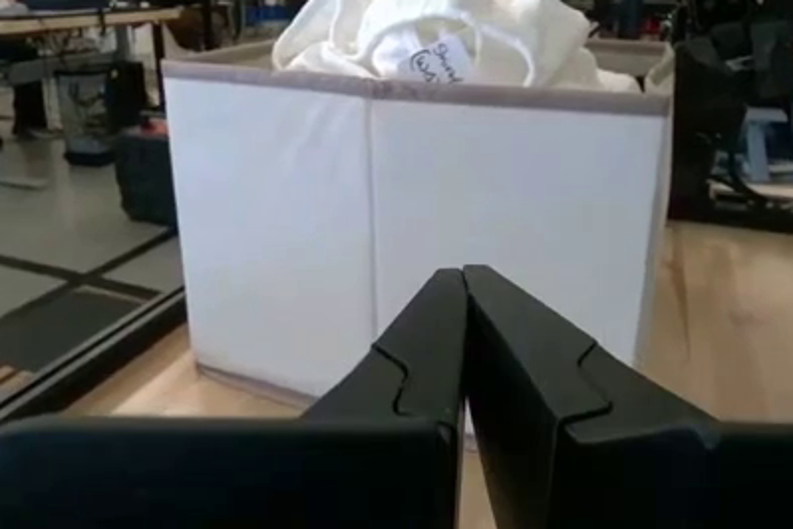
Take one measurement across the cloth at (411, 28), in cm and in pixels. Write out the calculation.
Physical size ≈ 20.3 cm
Opposite edges: (292, 22), (584, 37)
Size in pixels = √((584 - 292)² + (37 - 22)²) = 292 px
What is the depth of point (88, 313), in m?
2.093
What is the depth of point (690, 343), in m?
0.481
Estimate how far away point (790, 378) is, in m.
0.438
